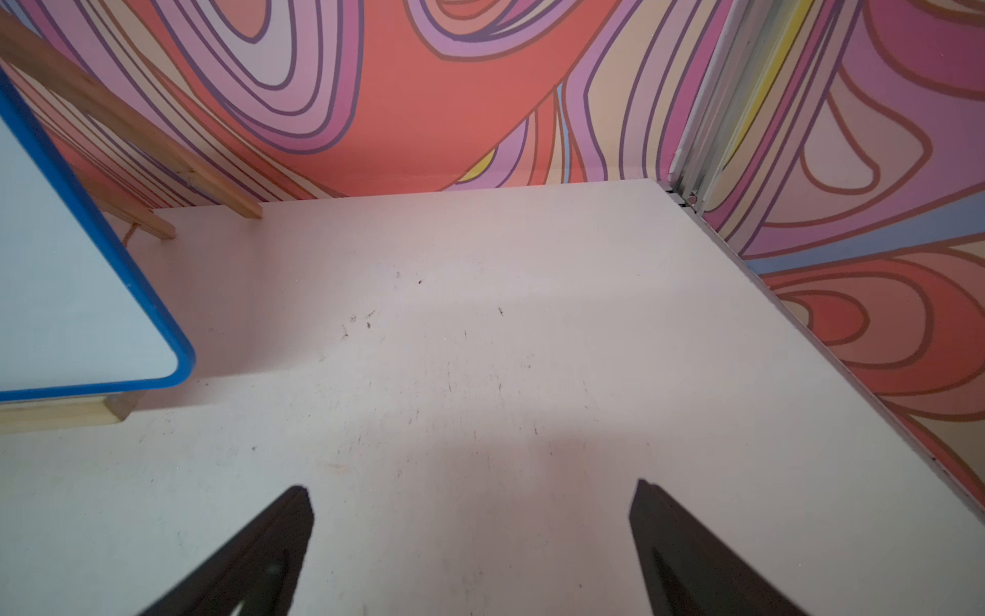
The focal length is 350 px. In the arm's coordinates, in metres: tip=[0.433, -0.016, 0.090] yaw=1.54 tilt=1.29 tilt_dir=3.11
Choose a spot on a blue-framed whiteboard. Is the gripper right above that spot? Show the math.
Blue-framed whiteboard: at (90, 334)
Where the gripper would land: (480, 579)
Error right in the image ≈ -0.174 m
Error up in the image ≈ 0.068 m
Image right, in the arm's axes = (cos(yaw), sin(yaw)) = (cos(1.54), sin(1.54)) = (0.031, 1.000)
Image up, in the arm's axes = (-sin(yaw), cos(yaw)) = (-1.000, 0.031)
Move = error right × image right + error up × image up = -0.174 × (0.031, 1.000) + 0.068 × (-1.000, 0.031) = (-0.073, -0.172) m
Goal = tip + move = (0.433, -0.016) + (-0.073, -0.172) = (0.360, -0.188) m
Distance to move = √((-0.073)² + (-0.172)²) = 0.187 m
Lined up (within 0.02 m)? 0.187 ≥ 0.02, so no
